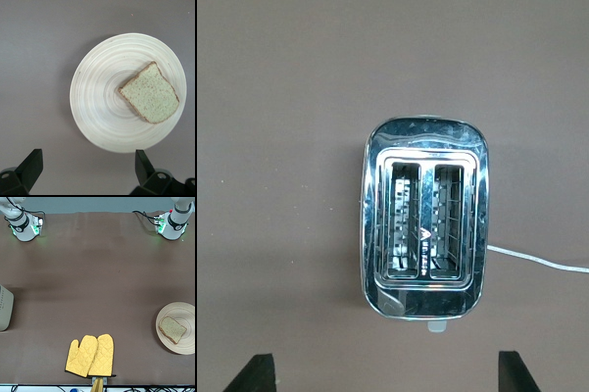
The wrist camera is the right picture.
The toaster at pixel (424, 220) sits 298mm from the gripper's fingertips.
